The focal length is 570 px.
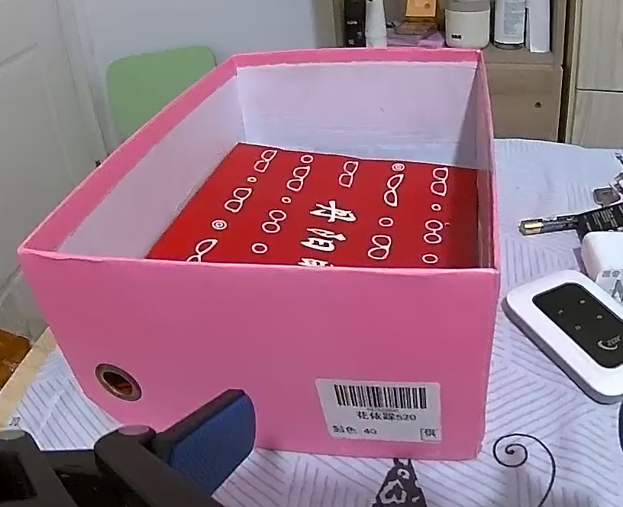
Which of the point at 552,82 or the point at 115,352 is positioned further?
the point at 552,82

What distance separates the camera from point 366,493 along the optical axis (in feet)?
0.79

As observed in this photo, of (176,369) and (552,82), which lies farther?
(552,82)

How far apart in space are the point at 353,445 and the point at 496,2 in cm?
112.9

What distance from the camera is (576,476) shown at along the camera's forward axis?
22.8 cm

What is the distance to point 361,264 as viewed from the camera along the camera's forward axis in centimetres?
36.7

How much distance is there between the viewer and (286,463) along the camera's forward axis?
263 mm

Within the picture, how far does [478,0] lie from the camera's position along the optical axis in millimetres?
1102

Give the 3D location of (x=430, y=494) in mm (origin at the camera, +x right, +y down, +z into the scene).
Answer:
(50, 108, 236)

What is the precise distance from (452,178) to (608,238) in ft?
0.46

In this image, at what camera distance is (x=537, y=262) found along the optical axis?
0.37m

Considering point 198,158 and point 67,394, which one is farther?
point 198,158

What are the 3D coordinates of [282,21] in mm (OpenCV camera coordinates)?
(-101, -641, 1503)

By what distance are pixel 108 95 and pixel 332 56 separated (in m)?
1.46

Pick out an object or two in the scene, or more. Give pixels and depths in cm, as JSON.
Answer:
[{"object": "small battery", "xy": [550, 225], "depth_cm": 39.6}, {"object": "white charger", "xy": [613, 257], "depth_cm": 32.8}, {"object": "pink open box", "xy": [266, 316], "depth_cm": 21.8}, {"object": "white pocket router", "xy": [587, 329], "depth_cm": 29.3}]

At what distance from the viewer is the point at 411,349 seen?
0.21 meters

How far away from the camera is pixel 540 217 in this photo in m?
0.42

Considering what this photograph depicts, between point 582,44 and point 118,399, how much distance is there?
3.553 feet
